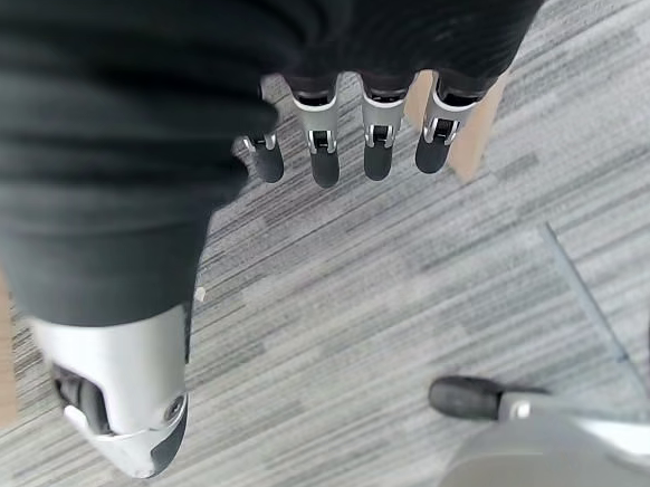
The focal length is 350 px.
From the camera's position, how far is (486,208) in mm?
571

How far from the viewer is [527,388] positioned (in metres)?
0.522

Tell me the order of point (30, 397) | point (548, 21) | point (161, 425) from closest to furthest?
point (161, 425) → point (548, 21) → point (30, 397)

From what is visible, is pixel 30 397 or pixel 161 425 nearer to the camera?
pixel 161 425

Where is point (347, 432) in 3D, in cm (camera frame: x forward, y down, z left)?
(58.1, 31.9, -3.8)

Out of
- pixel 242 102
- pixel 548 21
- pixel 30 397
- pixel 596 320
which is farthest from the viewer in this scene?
pixel 30 397

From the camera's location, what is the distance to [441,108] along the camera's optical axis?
0.444 ft

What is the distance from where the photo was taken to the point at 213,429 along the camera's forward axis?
64.4 centimetres

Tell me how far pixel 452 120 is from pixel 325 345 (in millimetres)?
521

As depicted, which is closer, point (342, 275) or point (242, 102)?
point (242, 102)

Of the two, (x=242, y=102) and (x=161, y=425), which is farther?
(x=161, y=425)

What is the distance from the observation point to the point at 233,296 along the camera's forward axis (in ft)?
2.200

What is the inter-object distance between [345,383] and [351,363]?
0.035m

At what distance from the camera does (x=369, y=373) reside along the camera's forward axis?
584 mm

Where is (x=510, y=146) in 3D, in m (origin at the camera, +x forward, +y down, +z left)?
(0.576, -0.153, -0.295)

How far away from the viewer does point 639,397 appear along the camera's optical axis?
1.595ft

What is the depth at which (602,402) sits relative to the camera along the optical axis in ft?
1.628

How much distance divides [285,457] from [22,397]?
58.6 centimetres

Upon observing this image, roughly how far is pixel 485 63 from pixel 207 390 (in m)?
0.705

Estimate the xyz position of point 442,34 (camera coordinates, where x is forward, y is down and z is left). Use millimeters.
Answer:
(84, -49, -27)

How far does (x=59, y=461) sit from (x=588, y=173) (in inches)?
45.40

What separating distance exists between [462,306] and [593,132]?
1.070 ft

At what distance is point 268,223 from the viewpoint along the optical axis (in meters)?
0.672
